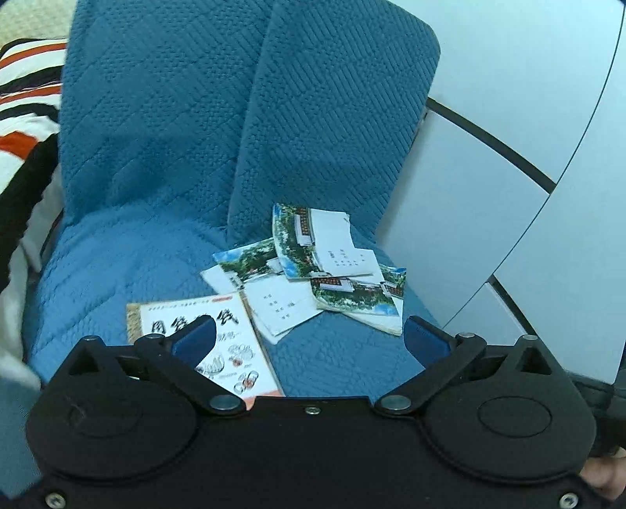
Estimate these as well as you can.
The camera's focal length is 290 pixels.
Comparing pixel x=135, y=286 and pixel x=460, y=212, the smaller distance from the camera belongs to pixel x=135, y=286.
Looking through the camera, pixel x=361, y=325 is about 0.546 m away.
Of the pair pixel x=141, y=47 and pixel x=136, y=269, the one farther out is pixel x=136, y=269.
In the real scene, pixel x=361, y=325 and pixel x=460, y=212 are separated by 0.352 m, point to point.
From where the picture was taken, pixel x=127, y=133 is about 0.391 m away.
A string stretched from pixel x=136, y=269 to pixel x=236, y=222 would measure 0.211 m.
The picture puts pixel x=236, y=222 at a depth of 0.553 m.
